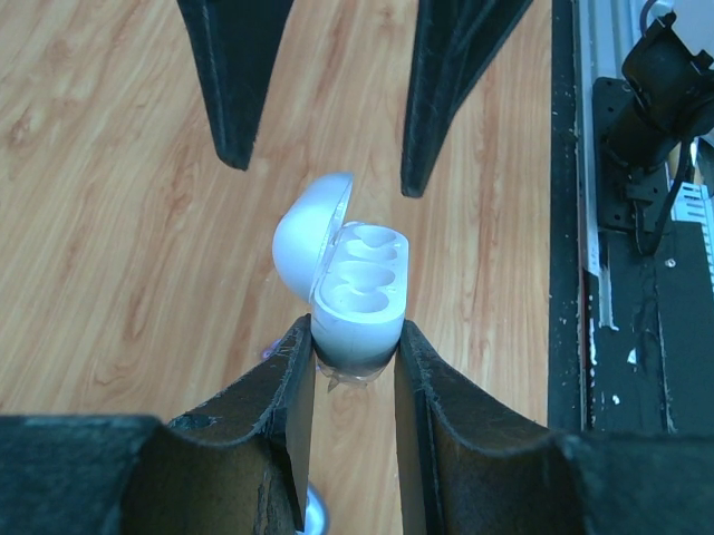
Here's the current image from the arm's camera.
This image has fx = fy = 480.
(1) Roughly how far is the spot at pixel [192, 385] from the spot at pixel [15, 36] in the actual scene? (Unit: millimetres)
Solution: 477 mm
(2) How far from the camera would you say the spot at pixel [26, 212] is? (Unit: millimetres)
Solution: 464 mm
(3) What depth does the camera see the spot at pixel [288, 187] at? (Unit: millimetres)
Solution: 485 mm
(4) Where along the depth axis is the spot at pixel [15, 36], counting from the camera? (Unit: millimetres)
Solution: 560 mm
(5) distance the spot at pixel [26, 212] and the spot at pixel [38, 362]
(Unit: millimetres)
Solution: 155 mm
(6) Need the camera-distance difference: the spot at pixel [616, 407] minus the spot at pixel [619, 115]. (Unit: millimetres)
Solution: -81 mm
